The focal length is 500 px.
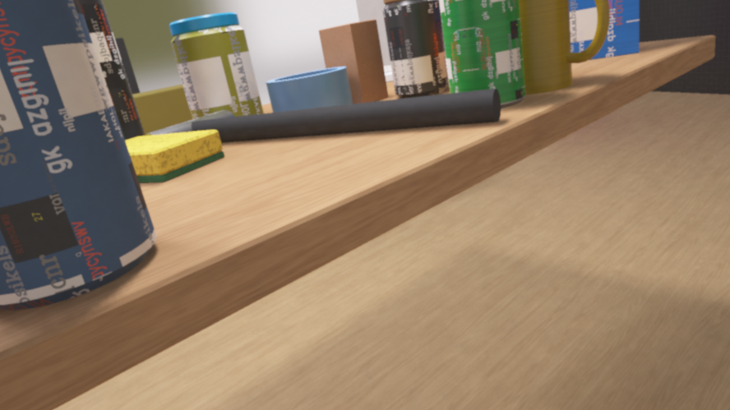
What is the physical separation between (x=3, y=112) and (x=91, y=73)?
3.9 centimetres

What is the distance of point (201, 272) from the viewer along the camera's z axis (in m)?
0.220

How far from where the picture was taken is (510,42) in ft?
1.372

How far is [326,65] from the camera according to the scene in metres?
0.639

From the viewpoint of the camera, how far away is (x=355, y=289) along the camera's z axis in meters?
1.488

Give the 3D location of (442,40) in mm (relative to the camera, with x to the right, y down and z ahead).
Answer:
(90, -190, 581)

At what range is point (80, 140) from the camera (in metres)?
0.200

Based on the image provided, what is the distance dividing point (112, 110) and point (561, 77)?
394 millimetres

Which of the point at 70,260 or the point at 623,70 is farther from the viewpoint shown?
the point at 623,70

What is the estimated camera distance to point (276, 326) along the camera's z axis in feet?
4.488

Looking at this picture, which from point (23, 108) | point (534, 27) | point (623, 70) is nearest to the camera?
point (23, 108)

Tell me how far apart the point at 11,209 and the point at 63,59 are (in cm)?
6.0

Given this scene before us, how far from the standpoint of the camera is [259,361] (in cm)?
122.9

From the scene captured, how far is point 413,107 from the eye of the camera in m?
0.401

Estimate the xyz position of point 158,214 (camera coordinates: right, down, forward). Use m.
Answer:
(-0.126, 0.006, 0.307)

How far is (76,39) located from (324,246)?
14.3 centimetres

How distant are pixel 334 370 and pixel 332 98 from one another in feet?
2.516

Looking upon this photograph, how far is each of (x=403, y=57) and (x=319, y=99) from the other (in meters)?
0.109

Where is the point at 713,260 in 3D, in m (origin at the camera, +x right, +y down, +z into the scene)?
(0.899, 0.142, 1.303)

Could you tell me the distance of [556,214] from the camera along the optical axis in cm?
174.5

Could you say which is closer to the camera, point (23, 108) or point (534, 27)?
point (23, 108)

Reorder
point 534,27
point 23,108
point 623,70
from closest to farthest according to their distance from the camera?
point 23,108 < point 534,27 < point 623,70

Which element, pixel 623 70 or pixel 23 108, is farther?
pixel 623 70
